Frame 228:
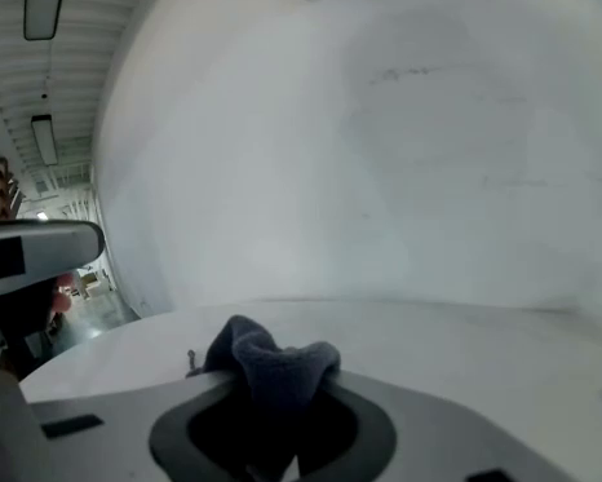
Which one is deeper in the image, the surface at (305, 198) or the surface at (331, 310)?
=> surface at (305, 198)
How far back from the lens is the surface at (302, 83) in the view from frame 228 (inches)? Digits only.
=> 10.9
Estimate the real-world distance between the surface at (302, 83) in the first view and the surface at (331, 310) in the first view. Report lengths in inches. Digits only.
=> 14.2
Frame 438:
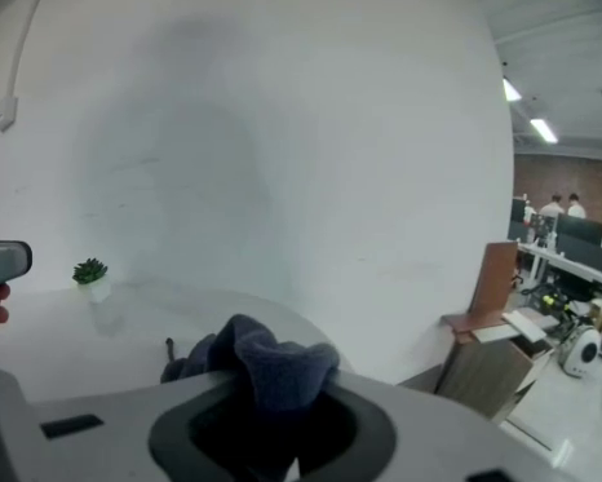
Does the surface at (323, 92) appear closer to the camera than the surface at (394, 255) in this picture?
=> Yes.
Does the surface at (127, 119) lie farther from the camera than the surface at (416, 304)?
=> No.
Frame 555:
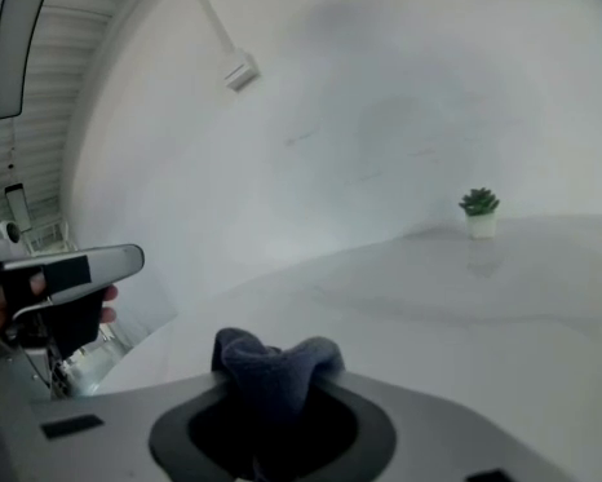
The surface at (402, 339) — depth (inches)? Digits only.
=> 7.4
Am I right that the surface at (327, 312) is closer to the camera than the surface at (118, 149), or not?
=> Yes.
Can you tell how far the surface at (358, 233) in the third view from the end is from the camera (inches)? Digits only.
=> 11.3
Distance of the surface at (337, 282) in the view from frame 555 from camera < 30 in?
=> Yes.
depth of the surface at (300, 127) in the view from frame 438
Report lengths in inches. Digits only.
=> 16.3
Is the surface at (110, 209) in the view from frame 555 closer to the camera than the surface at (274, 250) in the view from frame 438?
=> No.
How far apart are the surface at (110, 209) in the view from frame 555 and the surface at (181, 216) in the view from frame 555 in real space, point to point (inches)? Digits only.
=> 32.3
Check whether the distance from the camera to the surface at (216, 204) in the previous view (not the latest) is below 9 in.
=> No.
